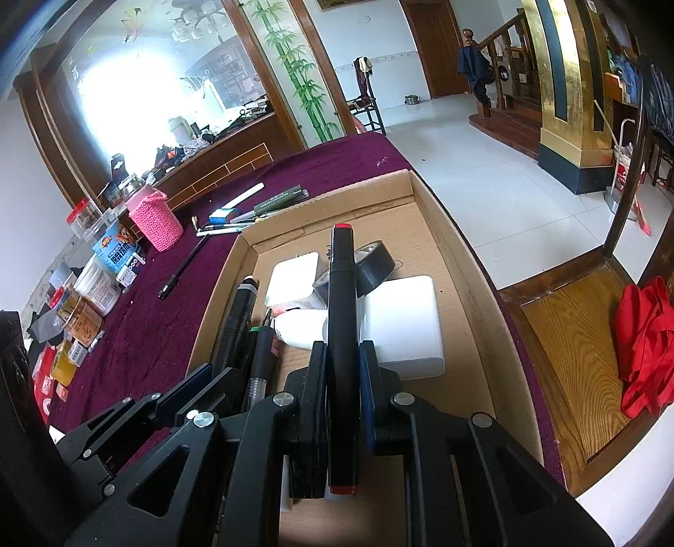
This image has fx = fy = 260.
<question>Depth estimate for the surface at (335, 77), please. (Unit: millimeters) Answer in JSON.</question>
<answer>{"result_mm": 844}</answer>
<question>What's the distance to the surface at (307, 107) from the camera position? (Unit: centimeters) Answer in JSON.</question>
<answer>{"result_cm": 102.4}</answer>
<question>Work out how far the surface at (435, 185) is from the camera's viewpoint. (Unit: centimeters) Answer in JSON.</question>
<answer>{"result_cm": 165.8}</answer>
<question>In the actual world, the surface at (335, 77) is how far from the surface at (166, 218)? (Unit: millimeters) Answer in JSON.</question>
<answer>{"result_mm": 918}</answer>
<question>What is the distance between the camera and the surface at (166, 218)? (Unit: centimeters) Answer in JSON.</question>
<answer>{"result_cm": 43.5}</answer>
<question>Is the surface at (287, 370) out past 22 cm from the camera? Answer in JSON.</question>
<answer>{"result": false}</answer>
